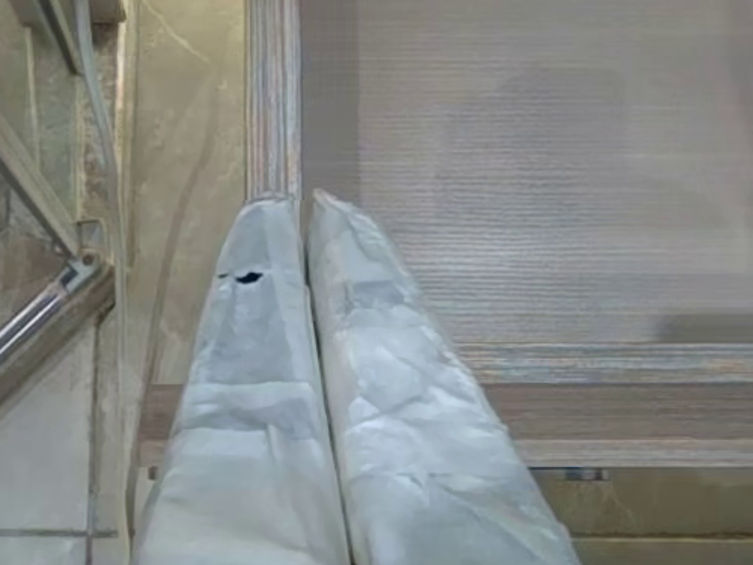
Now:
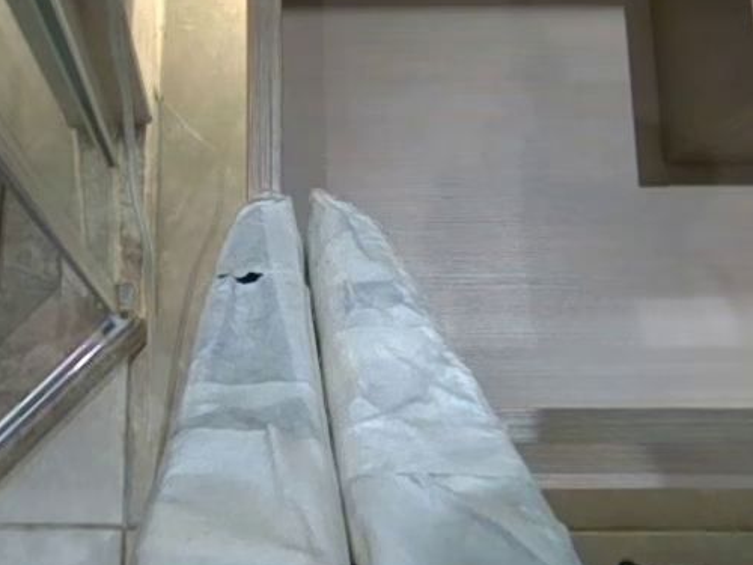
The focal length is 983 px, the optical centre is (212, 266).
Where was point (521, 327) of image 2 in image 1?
[643, 246]
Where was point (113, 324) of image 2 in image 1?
[75, 273]
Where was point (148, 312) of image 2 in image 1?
[119, 259]
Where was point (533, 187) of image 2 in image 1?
[654, 50]
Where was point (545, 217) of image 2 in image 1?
[673, 92]
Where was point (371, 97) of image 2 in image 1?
out of view
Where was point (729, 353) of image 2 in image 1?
out of view
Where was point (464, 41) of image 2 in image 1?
out of view
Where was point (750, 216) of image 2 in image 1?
out of view
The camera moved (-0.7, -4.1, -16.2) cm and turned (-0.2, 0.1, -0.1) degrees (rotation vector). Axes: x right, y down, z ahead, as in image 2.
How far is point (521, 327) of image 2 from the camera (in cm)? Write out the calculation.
Match in image 1: (643, 246)
Lens distortion: small
With the camera's turn undone = (643, 246) rotated by (0.2, -0.1, 0.1) degrees = (641, 243)
Parallax in x = 641 - 521 = 120 px
Pixels from centre = 641 - 212 = 429 px
Depth = (focal length · move right - pixels from centre · move ahead) / parallax = (983 · (-0.7) - 429 · (-16.2)) / 120 = (-688.1 - (-6949.8)) / 120 = 6261.7 / 120 = 52.2 cm
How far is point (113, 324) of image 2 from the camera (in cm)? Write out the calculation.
Match in image 1: (75, 273)
Lens distortion: small
With the camera's turn undone = (75, 273) rotated by (0.2, -0.1, 0.1) degrees = (73, 269)
Parallax in y = 269 - 324 = -55 px
Pixels from centre = 269 - 266 = 3 px
Depth = (focal length · move down - pixels from centre · move ahead) / parallax = (983 · (-4.1) - 3 · (-16.2)) / (-55) = (-4030.3 - (-48.6)) / (-55) = -3981.7 / (-55) = 72.4 cm
